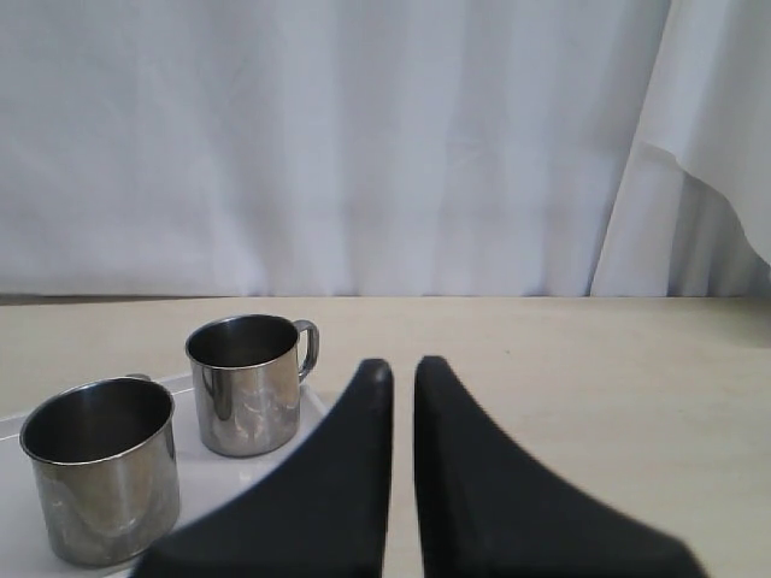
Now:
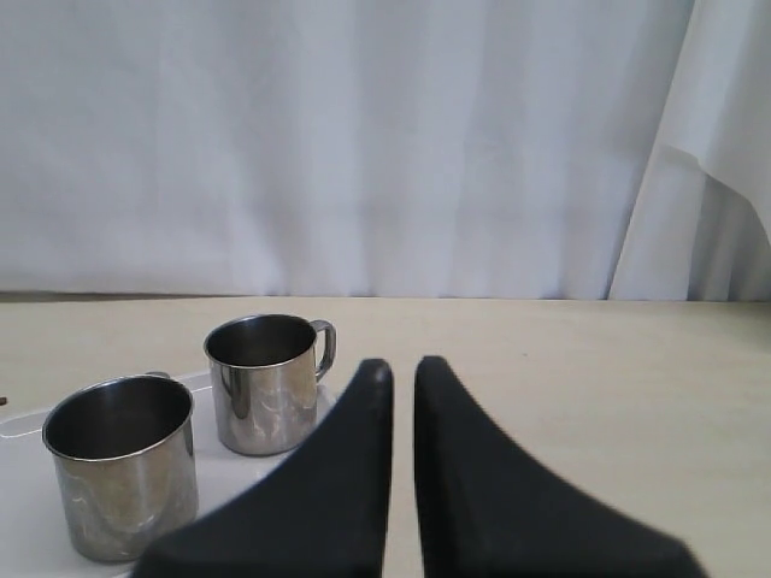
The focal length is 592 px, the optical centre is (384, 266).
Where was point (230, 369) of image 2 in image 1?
[212, 370]
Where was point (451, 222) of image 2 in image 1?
[433, 221]
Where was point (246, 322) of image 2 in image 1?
[227, 322]
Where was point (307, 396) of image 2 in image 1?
[290, 396]
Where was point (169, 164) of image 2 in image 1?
[148, 164]
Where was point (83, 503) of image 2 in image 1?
[63, 508]
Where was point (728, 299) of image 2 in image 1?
[707, 294]
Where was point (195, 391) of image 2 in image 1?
[176, 394]
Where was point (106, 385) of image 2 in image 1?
[85, 389]
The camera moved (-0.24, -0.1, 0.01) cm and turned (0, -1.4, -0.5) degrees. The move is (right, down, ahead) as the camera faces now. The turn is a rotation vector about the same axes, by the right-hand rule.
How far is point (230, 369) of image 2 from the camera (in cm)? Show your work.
In image 1: (212, 370)
Lens distortion: small
Without the rotation = (212, 370) rotated by (0, 1.4, 0.5) degrees = (227, 368)
Disparity in x = 227 − 230 = -3 px, too small to triangulate
Depth ≈ 41.5 cm
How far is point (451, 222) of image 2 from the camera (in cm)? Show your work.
In image 1: (433, 221)
Lens distortion: small
Without the rotation = (433, 221) rotated by (0, 1.4, 0.5) degrees = (448, 221)
Disparity in x = 448 − 451 = -3 px, too small to triangulate
Depth ≈ 69.9 cm
